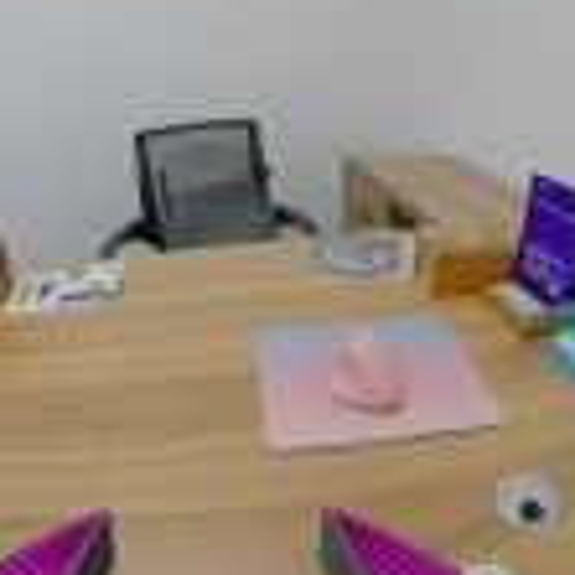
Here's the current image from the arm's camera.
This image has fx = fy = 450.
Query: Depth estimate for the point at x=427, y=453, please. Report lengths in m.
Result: 0.402 meters
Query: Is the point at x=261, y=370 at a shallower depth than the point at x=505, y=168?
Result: yes
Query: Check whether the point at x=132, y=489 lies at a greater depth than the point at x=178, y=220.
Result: no
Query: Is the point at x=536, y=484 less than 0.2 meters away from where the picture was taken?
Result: no
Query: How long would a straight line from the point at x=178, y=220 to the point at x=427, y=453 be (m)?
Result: 1.100 meters
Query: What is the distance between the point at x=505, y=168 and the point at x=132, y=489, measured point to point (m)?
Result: 1.466 meters
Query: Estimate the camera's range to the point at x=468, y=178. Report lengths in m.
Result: 1.353 meters
